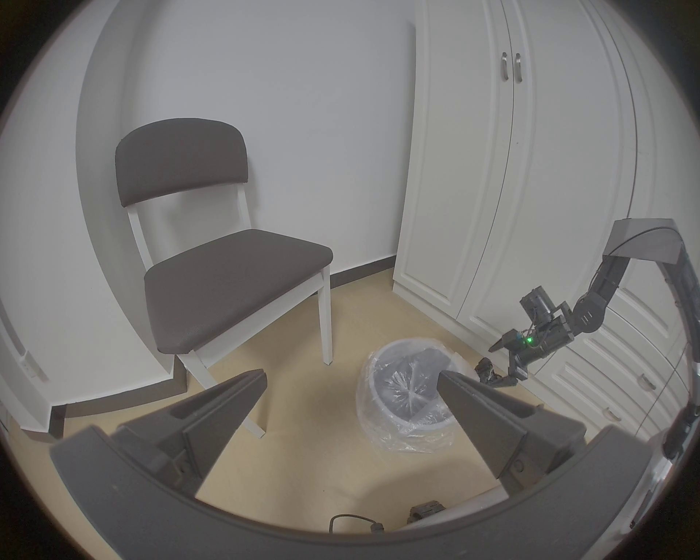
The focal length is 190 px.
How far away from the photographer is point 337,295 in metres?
1.022

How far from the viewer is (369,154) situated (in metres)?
0.808

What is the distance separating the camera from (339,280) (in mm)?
1079

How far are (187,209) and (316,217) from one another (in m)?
0.519

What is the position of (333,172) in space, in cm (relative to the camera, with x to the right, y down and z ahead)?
(-7.0, -47.6, 76.0)

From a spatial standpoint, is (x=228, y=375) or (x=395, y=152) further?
(x=395, y=152)

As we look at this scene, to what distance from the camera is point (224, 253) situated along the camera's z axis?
40.3 cm

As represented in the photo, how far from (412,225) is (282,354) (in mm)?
773

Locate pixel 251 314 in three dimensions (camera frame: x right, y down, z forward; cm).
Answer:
(-16.4, 5.6, 29.0)

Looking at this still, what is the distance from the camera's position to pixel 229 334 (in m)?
0.270

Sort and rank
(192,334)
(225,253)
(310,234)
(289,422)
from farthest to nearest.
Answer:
(310,234) > (289,422) > (225,253) > (192,334)

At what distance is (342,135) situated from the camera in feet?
2.263

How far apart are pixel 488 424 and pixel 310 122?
2.910ft

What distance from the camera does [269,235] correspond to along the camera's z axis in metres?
0.511

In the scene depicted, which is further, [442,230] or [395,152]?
[395,152]

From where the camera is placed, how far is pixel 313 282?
1.427 feet

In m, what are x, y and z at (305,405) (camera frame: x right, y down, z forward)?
(-0.139, 0.391, 0.518)

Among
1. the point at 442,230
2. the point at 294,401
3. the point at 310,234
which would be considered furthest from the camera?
the point at 310,234

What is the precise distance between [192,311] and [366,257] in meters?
0.982

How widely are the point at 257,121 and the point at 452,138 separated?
2.277ft

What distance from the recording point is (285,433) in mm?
435

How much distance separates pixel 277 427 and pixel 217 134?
873 millimetres
